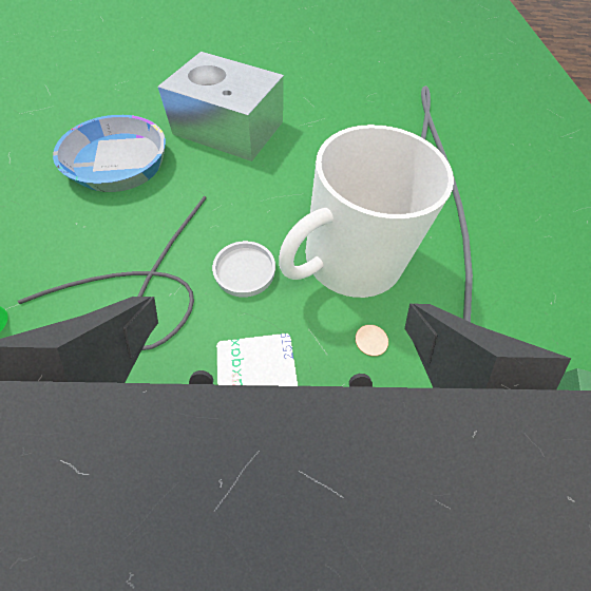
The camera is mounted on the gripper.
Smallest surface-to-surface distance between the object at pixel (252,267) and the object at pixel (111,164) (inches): 4.4 in
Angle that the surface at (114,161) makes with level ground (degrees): 0 deg
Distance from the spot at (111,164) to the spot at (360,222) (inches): 10.6 in
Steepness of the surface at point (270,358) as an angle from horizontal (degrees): 0 deg
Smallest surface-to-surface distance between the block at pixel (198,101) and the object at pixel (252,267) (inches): 4.4 in
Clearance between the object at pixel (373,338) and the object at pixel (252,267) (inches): 3.1 in
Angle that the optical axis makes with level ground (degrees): 61 deg
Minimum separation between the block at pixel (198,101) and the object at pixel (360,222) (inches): 4.3 in
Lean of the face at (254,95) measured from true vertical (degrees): 89 deg
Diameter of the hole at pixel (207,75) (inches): 1.5 in
